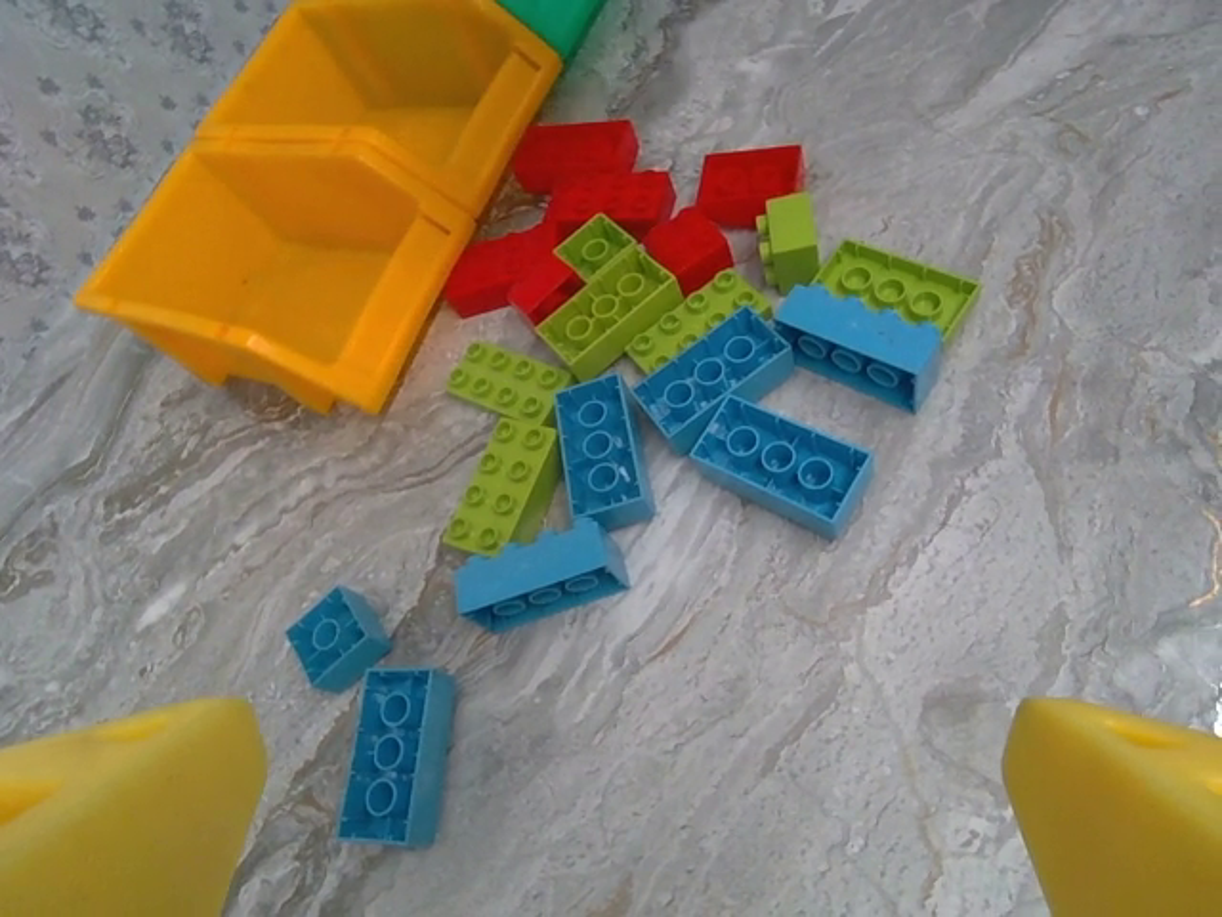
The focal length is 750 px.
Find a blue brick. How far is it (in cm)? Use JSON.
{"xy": [778, 463], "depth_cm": 30.0}
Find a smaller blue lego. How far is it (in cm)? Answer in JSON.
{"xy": [337, 639], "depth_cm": 31.7}
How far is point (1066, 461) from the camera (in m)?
0.277
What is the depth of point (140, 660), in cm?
37.5
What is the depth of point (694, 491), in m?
0.319
